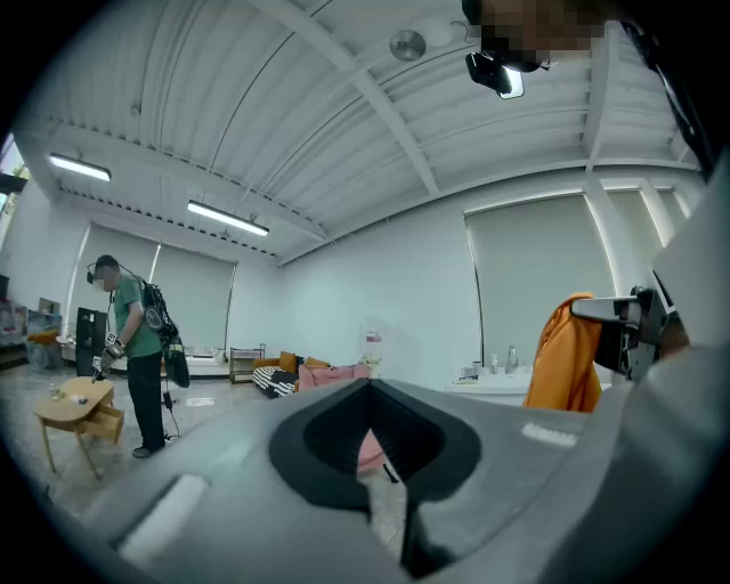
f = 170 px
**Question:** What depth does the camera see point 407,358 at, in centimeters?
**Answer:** 175.0 cm

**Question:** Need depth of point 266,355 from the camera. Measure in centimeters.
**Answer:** 334.5 cm

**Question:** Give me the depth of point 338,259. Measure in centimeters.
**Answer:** 272.6 cm

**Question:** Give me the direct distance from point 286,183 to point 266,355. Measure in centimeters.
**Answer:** 336.6 cm

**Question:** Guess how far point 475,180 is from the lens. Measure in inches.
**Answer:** 54.8 in

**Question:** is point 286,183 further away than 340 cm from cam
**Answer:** no

